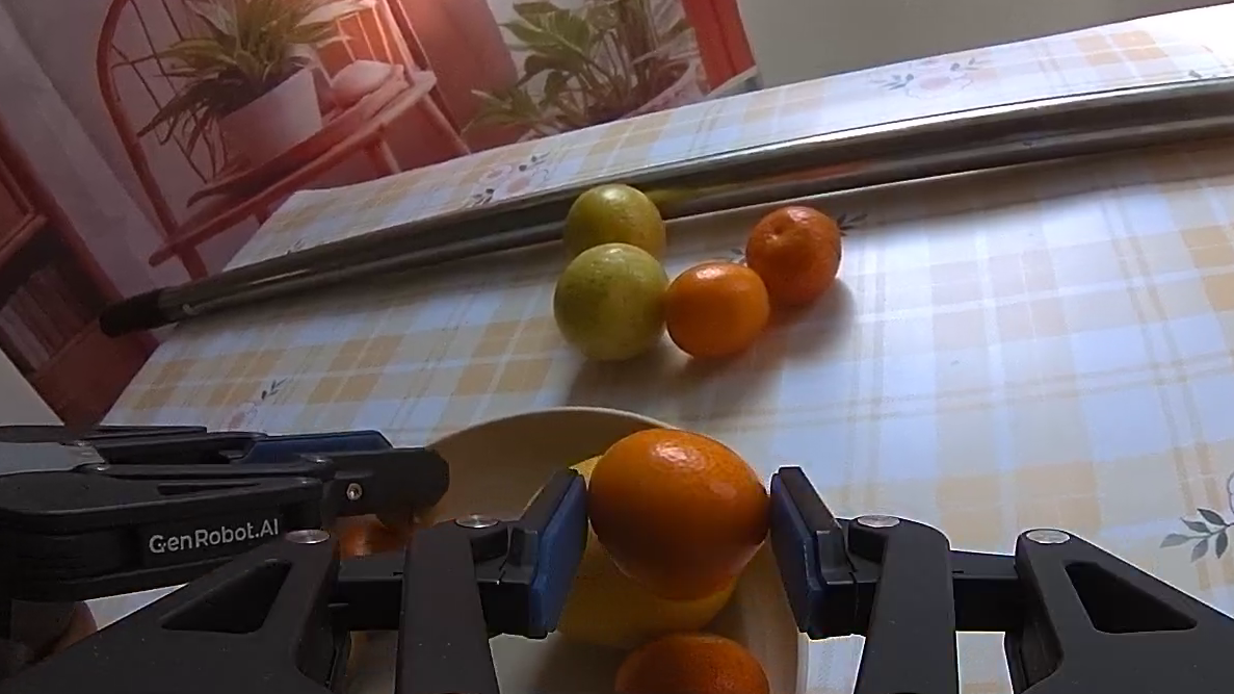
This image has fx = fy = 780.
Operator: If this photo were flipped upside down, would the mandarin at x=676, y=505 appear below the lemon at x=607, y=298?
Robot: No
Operator: If both were identical tools, which would look smaller to this wrist camera, the mandarin at x=676, y=505 or the lemon?
Robot: The lemon
Operator: Suppose you list the objects from nearest to farthest relative to the camera. Is the lemon listed later than the mandarin at x=676, y=505?
Robot: Yes
